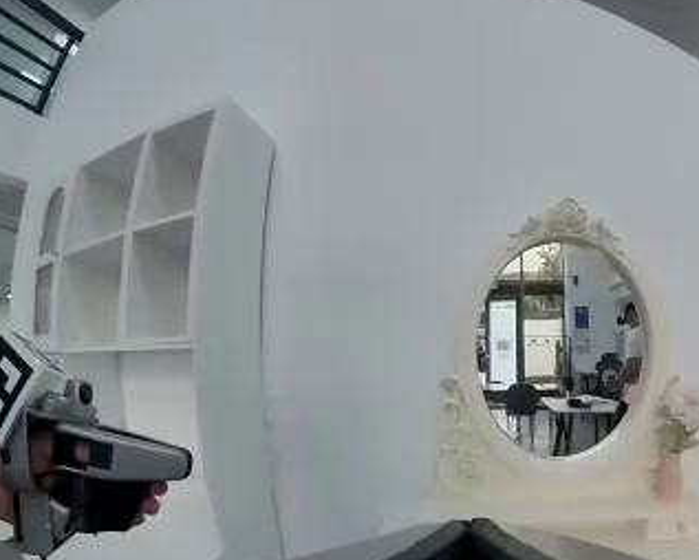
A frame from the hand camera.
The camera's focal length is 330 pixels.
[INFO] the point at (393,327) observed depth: 0.856 m
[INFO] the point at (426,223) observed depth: 0.875 m
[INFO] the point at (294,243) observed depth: 1.022 m
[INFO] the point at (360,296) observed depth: 0.908 m
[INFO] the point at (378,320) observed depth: 0.876 m
